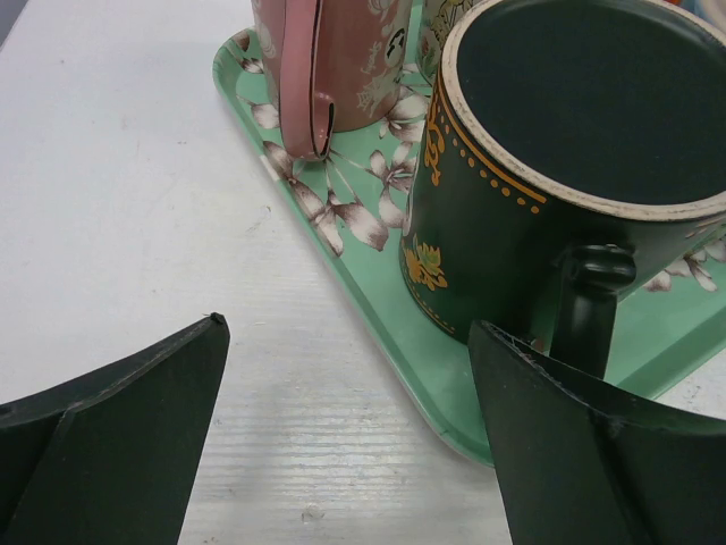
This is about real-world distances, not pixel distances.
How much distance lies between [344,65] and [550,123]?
0.447ft

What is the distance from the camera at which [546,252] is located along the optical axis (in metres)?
0.132

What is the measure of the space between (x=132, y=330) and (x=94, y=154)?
0.119m

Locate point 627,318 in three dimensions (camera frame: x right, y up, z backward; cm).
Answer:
(13.3, -2.0, -22.1)

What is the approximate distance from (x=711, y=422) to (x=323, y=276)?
0.177m

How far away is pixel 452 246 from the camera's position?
0.524 feet

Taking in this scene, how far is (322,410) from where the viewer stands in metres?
0.198

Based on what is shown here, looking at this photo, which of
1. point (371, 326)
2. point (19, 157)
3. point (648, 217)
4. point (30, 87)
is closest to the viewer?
point (648, 217)

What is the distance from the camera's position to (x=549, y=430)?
0.085 m

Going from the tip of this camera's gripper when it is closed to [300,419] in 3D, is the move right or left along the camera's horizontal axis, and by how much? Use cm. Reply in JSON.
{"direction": "left", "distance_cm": 2.2}

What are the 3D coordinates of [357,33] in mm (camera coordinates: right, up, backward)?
(-1, 118, -215)

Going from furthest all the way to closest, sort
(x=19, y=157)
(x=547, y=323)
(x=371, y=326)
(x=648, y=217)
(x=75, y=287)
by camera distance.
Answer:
(x=19, y=157) > (x=75, y=287) > (x=371, y=326) > (x=547, y=323) > (x=648, y=217)

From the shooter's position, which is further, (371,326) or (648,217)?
(371,326)

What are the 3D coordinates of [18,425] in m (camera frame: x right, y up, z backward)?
(-0.049, -0.021, -0.063)

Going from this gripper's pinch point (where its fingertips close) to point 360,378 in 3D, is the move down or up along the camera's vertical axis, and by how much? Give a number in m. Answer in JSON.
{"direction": "down", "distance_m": 0.029}

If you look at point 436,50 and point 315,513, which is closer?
point 315,513

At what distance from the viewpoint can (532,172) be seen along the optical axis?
118 millimetres

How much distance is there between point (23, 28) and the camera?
0.311 metres

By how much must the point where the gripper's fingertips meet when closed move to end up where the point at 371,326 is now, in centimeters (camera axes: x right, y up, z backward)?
(1.0, -0.5, -5.2)

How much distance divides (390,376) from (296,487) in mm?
62

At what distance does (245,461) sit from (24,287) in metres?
0.144

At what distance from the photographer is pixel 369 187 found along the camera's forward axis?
252 mm

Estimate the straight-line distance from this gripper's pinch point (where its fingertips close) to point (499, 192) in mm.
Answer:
65

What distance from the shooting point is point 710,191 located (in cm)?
11.6

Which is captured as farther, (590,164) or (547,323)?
(547,323)

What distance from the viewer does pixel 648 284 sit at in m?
0.230

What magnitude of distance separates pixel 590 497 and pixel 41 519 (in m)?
0.086
